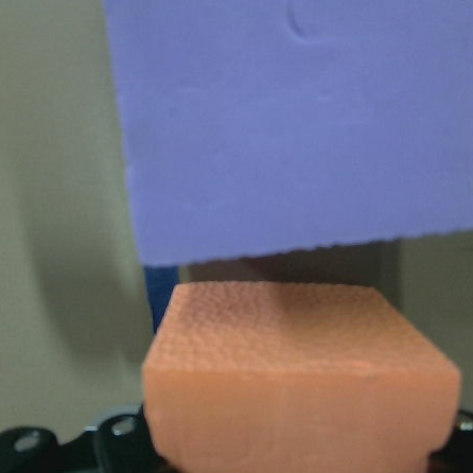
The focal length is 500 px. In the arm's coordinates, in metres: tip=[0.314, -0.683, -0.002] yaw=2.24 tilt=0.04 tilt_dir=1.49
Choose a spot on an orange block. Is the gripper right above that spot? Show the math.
Orange block: pixel (300, 397)
Spot straight below the gripper: (277, 373)
Offset right in the image ≈ 0.001 m
Offset up in the image ≈ 0.025 m (measured in the arm's xy plane; from this camera angle, the point appears below the landing spot)
Image right, in the arm's axes = (cos(yaw), sin(yaw)) = (cos(2.24), sin(2.24)) = (-0.620, 0.784)
Image up, in the arm's axes = (-sin(yaw), cos(yaw)) = (-0.784, -0.620)
Move = offset right * image right + offset up * image up = 0.001 * (-0.620, 0.784) + 0.025 * (-0.784, -0.620) = (-0.020, -0.015) m
Target = tip + move = (0.314, -0.683) + (-0.020, -0.015) = (0.294, -0.698) m
Length of the move = sqrt((-0.020)^2 + (-0.015)^2) = 0.025 m
Lined up (within 0.02 m)? 0.025 >= 0.02, so no
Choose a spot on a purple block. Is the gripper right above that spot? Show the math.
Purple block: pixel (291, 124)
Spot straight below the gripper: (277, 373)
Offset right in the image ≈ -0.002 m
Offset up in the image ≈ 0.076 m
Image right, in the arm's axes = (cos(yaw), sin(yaw)) = (cos(2.24), sin(2.24)) = (-0.620, 0.784)
Image up, in the arm's axes = (-sin(yaw), cos(yaw)) = (-0.784, -0.620)
Move = offset right * image right + offset up * image up = -0.002 * (-0.620, 0.784) + 0.076 * (-0.784, -0.620) = (-0.058, -0.049) m
Target = tip + move = (0.314, -0.683) + (-0.058, -0.049) = (0.256, -0.732) m
Length of the move = sqrt((-0.058)^2 + (-0.049)^2) = 0.076 m
Lined up (within 0.02 m)? 0.076 >= 0.02, so no
